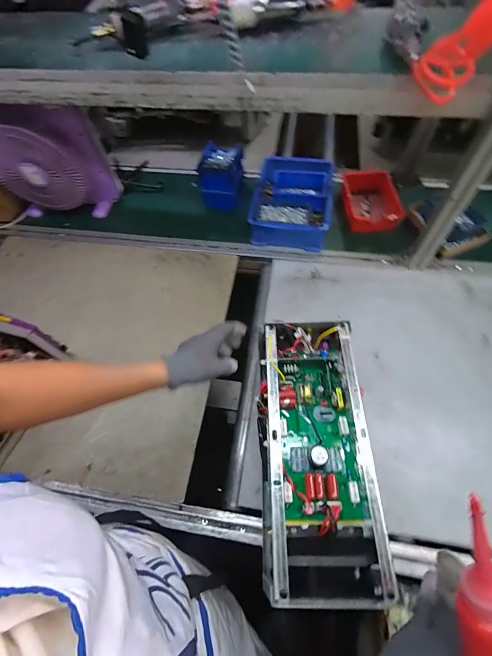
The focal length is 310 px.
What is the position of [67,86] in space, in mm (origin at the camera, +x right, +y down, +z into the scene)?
(-338, -458, 592)

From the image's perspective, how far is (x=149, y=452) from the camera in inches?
24.49

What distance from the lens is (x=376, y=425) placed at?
2.008ft

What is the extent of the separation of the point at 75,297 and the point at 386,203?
92.2cm

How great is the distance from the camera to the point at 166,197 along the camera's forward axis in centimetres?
102.5

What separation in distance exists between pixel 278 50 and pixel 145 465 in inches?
33.06

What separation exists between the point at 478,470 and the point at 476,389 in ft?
0.549

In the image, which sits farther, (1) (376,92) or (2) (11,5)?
(2) (11,5)

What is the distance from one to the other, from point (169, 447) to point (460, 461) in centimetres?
55.0

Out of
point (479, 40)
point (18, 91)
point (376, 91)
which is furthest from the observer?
point (18, 91)

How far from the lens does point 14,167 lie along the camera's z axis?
811mm

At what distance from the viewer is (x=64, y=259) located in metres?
0.877

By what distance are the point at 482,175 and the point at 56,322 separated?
99.3 centimetres

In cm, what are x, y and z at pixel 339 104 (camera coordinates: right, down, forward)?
(16.8, -40.1, 56.3)

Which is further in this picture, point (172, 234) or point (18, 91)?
point (172, 234)

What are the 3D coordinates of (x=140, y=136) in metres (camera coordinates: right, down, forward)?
(-0.393, -0.715, 1.164)

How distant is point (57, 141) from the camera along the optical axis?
76.0cm

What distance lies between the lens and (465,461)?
577 millimetres

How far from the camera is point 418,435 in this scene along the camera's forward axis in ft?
1.985

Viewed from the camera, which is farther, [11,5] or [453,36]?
[11,5]

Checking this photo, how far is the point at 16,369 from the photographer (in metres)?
0.349

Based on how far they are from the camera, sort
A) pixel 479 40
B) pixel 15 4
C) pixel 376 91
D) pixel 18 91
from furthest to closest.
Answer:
pixel 15 4, pixel 18 91, pixel 376 91, pixel 479 40

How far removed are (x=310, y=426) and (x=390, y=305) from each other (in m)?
0.467
